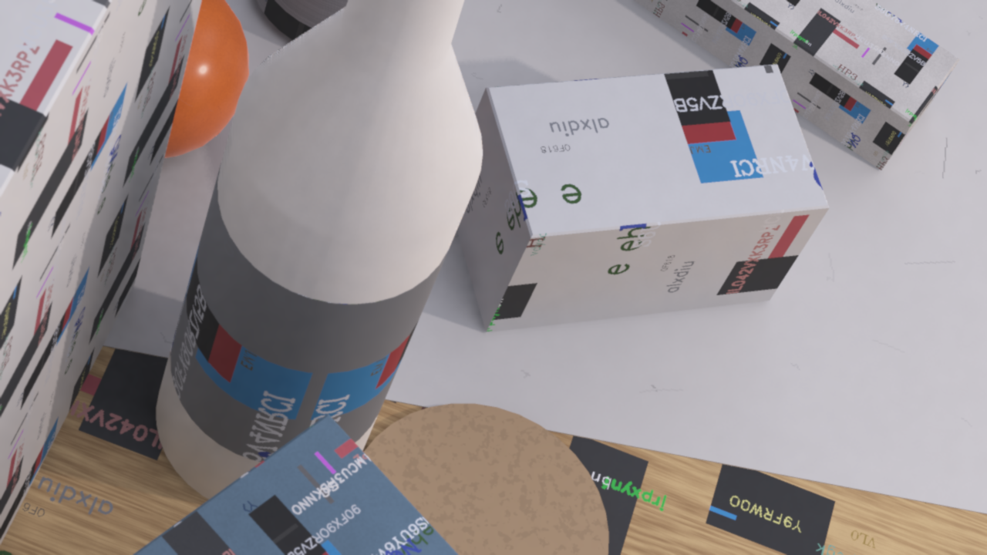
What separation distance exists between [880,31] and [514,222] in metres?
0.208

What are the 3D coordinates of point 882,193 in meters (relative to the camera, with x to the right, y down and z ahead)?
(0.159, -0.034, 1.055)

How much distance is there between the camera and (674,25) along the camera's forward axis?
1.072 m

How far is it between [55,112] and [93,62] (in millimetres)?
29

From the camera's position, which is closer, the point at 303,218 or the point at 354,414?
the point at 303,218

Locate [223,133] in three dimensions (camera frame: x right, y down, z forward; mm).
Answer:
(-104, -55, 994)

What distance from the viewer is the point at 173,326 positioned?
946mm

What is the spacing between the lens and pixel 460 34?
1046mm

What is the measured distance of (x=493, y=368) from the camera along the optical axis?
38.15 inches

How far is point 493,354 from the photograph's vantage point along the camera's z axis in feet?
3.190

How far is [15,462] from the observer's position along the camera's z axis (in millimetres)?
834

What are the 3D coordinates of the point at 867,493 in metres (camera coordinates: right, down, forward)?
(0.142, 0.082, 0.981)

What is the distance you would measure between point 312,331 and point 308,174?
2.83 inches

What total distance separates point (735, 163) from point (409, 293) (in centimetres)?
19.9

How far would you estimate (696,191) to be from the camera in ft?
3.102

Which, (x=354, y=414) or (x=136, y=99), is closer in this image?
(x=136, y=99)

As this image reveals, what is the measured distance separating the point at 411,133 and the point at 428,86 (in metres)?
0.015

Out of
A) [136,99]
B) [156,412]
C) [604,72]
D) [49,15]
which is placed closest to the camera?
[49,15]

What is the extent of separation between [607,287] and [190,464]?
17.3cm

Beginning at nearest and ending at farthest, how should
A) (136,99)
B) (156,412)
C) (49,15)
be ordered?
(49,15) < (136,99) < (156,412)

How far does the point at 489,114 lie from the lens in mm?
947

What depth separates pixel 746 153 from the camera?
96.0 centimetres
